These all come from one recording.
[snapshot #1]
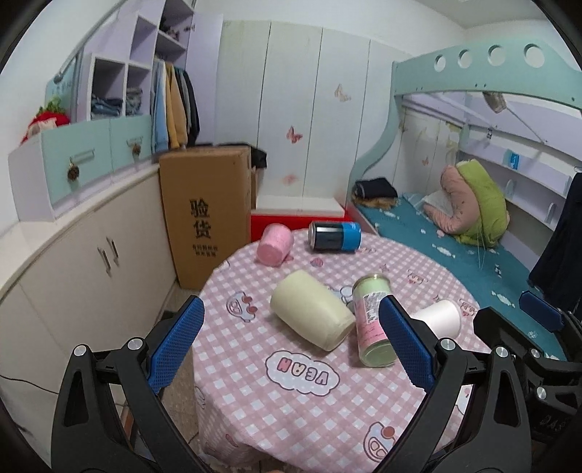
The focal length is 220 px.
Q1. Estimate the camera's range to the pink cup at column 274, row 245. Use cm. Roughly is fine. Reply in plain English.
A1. Close to 43 cm.

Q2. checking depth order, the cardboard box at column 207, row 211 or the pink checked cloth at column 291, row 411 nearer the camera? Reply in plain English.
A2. The pink checked cloth is nearer the lens.

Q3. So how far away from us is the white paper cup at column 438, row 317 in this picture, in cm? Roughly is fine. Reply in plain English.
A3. 26 cm or so.

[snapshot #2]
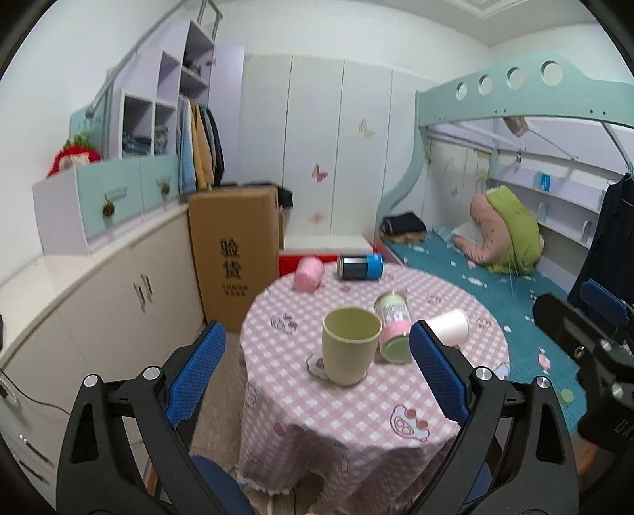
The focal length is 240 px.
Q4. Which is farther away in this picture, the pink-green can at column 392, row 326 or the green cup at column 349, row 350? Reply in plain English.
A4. Looks like the pink-green can.

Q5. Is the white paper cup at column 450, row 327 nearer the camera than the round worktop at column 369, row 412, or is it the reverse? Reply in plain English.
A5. Pretty sure it's the round worktop.

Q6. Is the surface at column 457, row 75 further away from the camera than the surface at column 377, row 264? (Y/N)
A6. Y

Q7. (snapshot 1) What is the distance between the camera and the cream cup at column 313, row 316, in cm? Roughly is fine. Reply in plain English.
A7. Roughly 27 cm.

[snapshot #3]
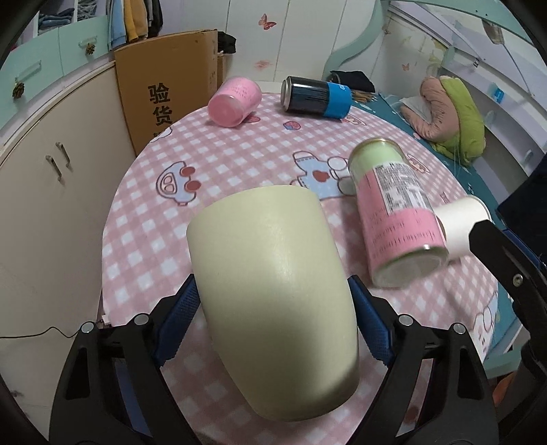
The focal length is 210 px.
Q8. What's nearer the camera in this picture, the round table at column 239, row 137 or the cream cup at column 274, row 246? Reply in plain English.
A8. The cream cup is nearer.

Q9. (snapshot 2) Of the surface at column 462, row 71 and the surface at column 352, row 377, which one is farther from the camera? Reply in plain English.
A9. The surface at column 462, row 71 lies farther out.

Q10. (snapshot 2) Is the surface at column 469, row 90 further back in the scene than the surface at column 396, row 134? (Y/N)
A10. N

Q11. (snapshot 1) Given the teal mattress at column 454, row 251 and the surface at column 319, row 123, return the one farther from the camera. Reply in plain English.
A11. The more distant is the surface at column 319, row 123.

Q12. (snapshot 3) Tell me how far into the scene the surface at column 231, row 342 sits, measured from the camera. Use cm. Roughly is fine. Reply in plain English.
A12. 8 cm or so.

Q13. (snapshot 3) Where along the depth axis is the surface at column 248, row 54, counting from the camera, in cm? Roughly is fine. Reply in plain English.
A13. Approximately 118 cm.

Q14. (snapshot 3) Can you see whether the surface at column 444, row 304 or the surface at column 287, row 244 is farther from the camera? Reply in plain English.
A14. Looks like the surface at column 444, row 304.

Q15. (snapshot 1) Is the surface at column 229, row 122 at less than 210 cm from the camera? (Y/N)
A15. Y

